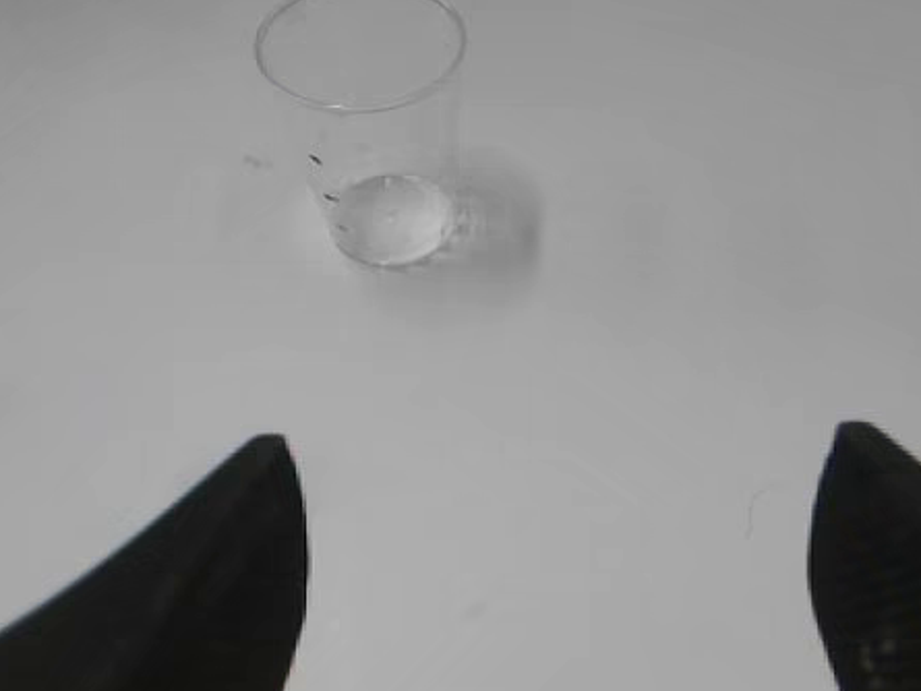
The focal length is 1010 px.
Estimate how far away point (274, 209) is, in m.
0.421
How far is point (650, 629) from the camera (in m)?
0.317
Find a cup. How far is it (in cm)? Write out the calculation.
Pixel: (375, 121)
Edge pixels: (284, 123), (456, 123)
Span in pixels = 456 - 284 = 172 px
Real span ≈ 5.8 cm
Depth = focal length × real span / span in pixels = 1010 × 5.8 / 172 = 34.1 cm
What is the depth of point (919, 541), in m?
0.094
